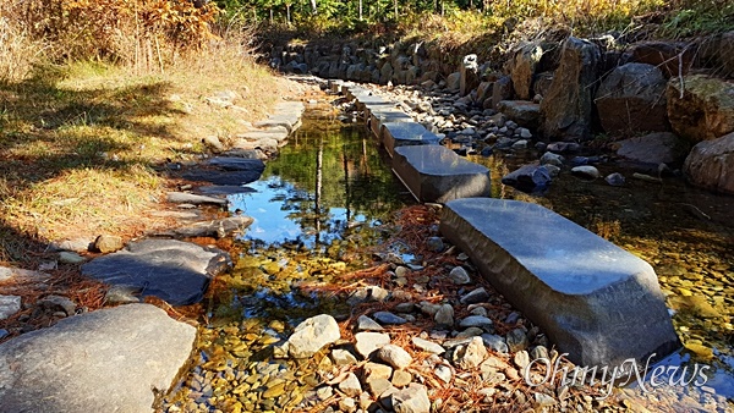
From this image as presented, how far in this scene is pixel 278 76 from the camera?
40.6 feet

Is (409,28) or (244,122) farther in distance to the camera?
(409,28)

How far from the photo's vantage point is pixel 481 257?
2361 millimetres

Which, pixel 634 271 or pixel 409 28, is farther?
pixel 409 28

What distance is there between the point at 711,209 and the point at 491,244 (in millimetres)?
2244

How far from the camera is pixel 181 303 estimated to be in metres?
2.10

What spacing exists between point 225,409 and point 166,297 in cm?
72

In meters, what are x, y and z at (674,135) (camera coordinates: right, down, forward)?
(2.89, -0.67, 4.93)

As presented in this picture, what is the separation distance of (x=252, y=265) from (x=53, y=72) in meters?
4.46

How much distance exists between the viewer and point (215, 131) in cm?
520

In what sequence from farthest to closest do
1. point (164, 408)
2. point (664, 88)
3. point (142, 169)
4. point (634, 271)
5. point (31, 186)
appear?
point (664, 88) > point (142, 169) > point (31, 186) > point (634, 271) > point (164, 408)

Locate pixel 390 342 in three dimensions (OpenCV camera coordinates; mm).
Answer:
(84, 479, 1845)

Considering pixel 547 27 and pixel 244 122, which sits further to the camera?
pixel 547 27

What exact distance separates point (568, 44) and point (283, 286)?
16.4ft

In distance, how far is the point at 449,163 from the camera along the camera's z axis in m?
3.79

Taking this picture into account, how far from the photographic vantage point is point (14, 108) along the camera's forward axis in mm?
4359

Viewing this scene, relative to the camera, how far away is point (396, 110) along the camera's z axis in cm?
702

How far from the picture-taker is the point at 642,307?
1.79 meters

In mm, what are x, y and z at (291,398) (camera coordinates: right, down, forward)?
(-227, 581, 1584)

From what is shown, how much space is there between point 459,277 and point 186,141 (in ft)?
10.4

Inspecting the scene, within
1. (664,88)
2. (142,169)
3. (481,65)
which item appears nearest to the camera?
(142,169)

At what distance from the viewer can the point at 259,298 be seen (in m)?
2.22

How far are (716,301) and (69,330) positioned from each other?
98.4 inches
